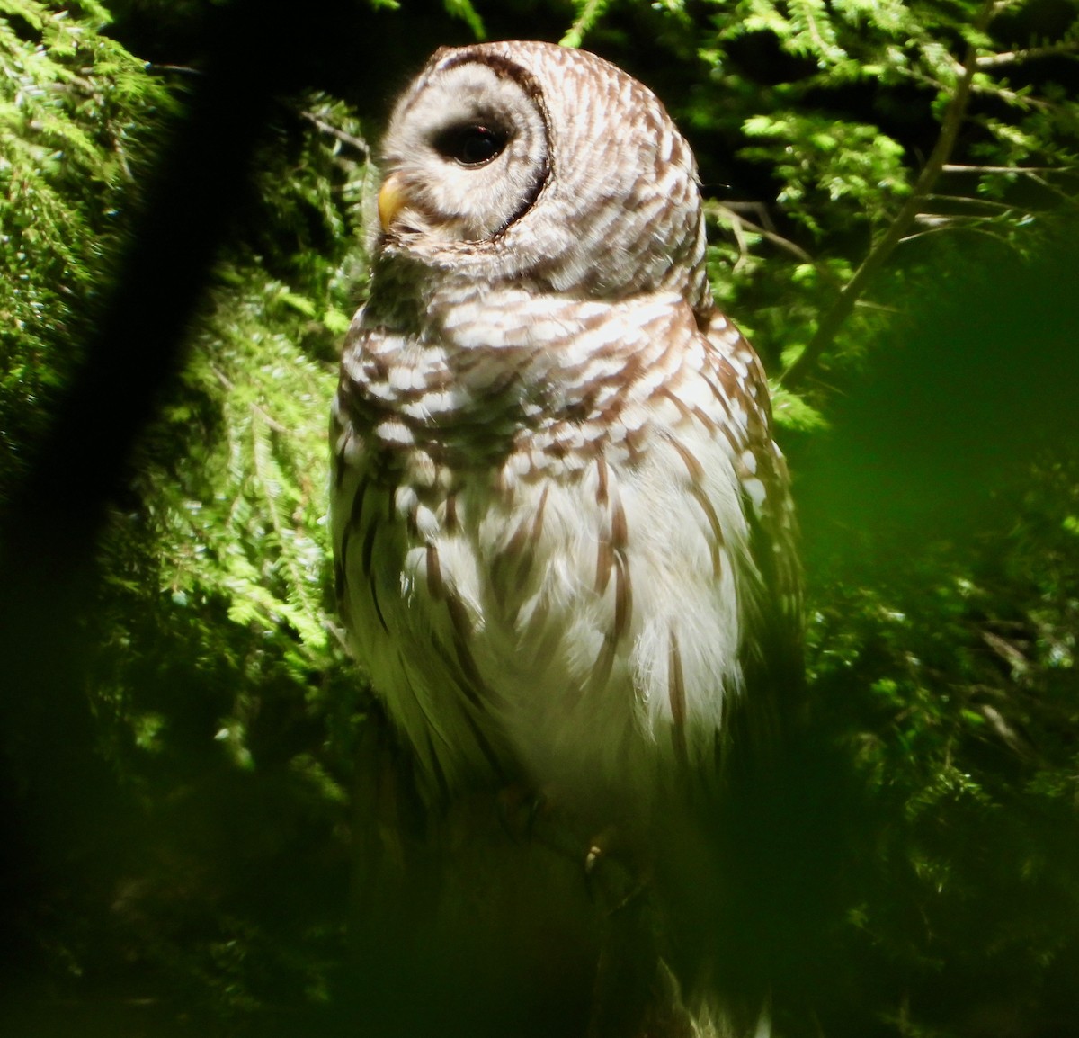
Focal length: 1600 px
From the image, the width of the perched bird is estimated at 18.8 centimeters.
The distance between the camera and the perched bird comes out to 66.3 centimeters.
